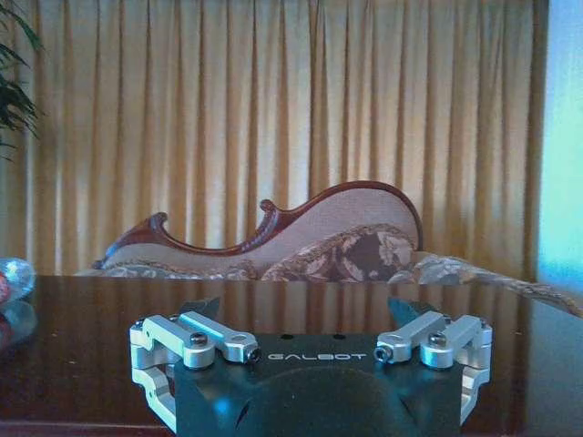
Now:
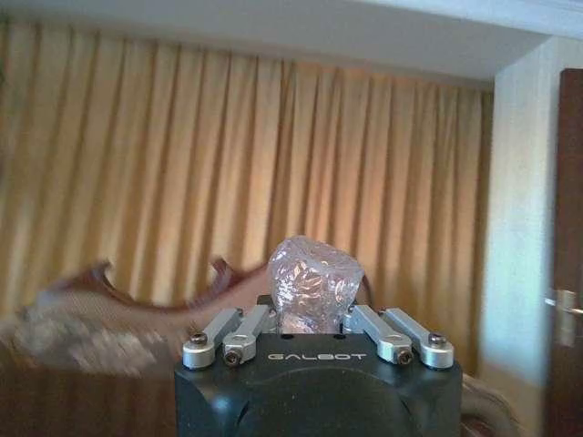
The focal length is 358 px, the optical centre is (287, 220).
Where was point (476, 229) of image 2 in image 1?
[529, 152]
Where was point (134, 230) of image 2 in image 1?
[182, 185]
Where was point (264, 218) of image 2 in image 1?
[305, 160]
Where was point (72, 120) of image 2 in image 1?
[110, 83]
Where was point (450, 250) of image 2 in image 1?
[500, 176]
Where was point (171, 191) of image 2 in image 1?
[212, 143]
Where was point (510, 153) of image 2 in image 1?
[570, 58]
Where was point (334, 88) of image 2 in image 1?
[366, 16]
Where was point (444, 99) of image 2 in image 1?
[489, 11]
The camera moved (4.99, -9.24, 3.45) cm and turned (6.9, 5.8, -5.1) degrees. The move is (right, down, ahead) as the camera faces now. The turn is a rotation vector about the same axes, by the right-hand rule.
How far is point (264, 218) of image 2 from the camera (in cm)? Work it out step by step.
In image 1: (305, 160)
Lens distortion: small
With the camera's turn undone = (305, 160) rotated by (-6.9, -5.8, 5.1) degrees = (272, 204)
Shift in y = 204 - 218 = -14 px
Pixels from centre = 204 - 220 = -16 px
Depth = (focal length * move down - pixels from centre * move ahead) / shift = (358 * (-9.24) - (-16) * 3.45) / (-14) = (-3307.92 - (-55.2)) / (-14) = -3252.72 / (-14) = 232.3 cm
